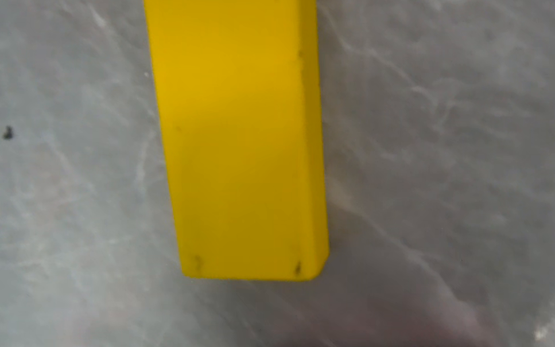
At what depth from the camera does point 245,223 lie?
8.3cm

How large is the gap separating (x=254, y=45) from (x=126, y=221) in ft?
0.190

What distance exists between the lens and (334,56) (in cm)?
8.5

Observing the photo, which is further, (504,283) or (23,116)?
(23,116)

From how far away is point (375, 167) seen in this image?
8.6 cm

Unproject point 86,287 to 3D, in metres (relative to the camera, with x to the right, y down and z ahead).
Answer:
(-0.050, 0.029, 0.116)

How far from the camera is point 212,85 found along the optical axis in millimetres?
79

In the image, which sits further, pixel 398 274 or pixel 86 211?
pixel 86 211

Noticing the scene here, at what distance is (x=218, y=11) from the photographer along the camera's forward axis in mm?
77

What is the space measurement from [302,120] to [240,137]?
0.013 m

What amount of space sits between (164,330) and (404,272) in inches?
2.63

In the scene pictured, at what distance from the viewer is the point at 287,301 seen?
98mm

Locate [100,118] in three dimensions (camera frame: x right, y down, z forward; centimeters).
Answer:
(-4.1, -1.2, 10.5)

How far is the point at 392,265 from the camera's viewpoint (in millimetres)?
89

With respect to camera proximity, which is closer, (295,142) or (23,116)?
(295,142)

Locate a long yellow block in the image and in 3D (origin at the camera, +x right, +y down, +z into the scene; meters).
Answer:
(233,62), at (-0.007, -0.020, 0.077)

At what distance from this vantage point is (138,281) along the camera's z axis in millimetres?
111

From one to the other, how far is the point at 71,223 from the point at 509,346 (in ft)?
0.378
